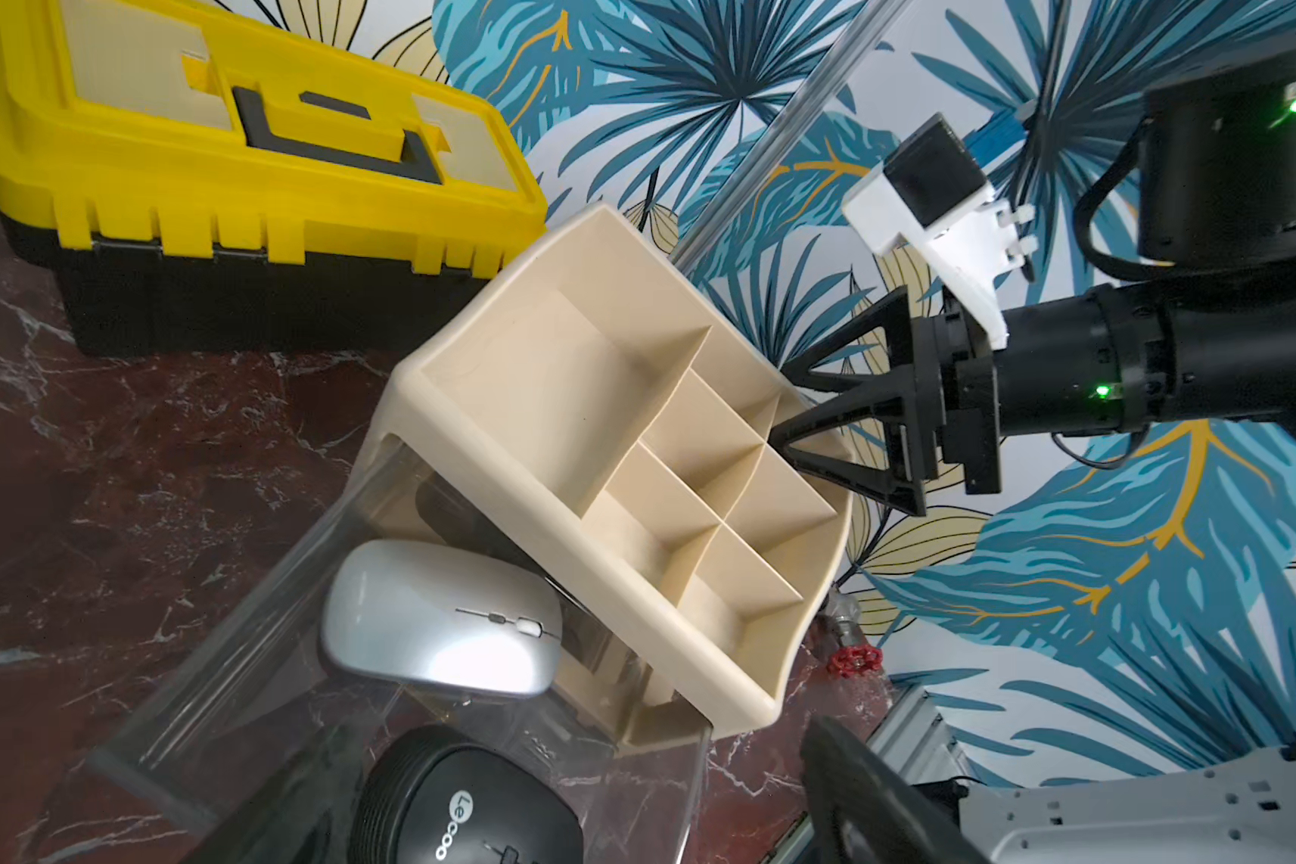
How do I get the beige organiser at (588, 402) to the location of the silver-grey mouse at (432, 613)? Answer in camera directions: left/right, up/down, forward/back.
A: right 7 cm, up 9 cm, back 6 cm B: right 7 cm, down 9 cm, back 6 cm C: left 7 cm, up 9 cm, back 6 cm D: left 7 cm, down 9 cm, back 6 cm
D
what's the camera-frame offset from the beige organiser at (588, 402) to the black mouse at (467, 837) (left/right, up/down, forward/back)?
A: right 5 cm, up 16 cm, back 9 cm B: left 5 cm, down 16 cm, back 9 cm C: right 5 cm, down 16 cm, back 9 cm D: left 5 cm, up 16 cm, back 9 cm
B
